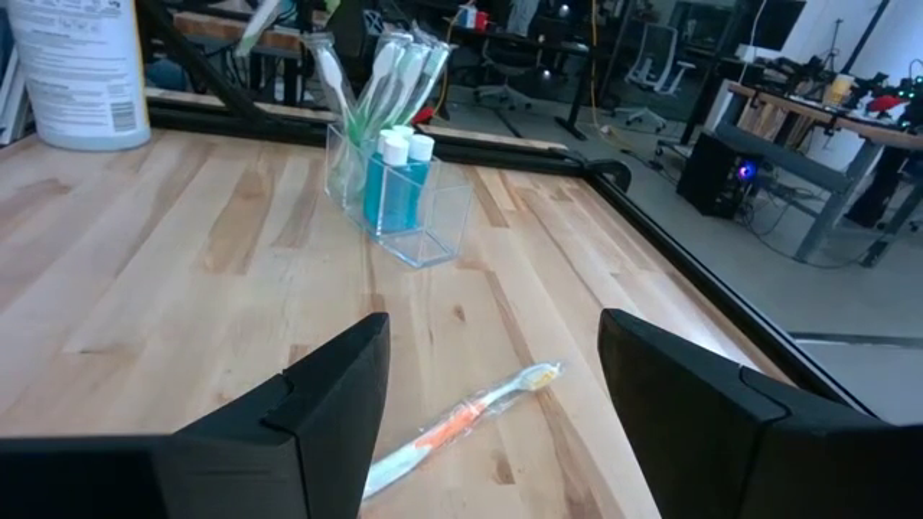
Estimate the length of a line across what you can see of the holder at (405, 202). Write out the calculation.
True size ~ 16.3 cm
Opposite edges: (326, 180), (465, 225)
Size in pixels = sqrt((465 - 326)**2 + (225 - 180)**2) = 146 px
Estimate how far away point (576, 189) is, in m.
0.709
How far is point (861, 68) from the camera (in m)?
3.347
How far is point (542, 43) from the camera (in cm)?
403.4
